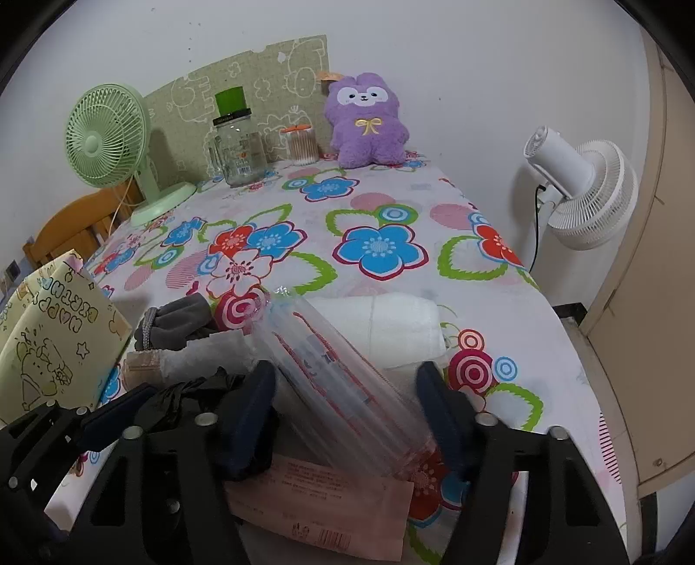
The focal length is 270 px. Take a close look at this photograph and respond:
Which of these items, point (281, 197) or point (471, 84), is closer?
point (281, 197)

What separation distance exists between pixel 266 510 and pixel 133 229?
57.5 centimetres

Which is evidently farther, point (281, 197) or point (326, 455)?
point (281, 197)

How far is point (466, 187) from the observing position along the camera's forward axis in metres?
0.585

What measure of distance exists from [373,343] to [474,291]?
0.100 m

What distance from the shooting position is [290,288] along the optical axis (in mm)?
206

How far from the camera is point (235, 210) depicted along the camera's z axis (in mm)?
350

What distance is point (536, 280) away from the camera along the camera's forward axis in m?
0.804

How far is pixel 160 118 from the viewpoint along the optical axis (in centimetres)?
42.2

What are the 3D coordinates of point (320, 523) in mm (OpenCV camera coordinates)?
(-10, 94, 82)

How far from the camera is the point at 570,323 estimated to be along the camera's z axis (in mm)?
939

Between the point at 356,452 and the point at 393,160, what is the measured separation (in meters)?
0.434

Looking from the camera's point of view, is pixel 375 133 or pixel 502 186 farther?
pixel 502 186

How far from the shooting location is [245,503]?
0.090 metres

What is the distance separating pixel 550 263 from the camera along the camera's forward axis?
75.0 centimetres

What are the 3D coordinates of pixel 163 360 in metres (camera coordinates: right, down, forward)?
(-0.105, 0.037, 0.127)

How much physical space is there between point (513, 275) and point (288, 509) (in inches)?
8.69
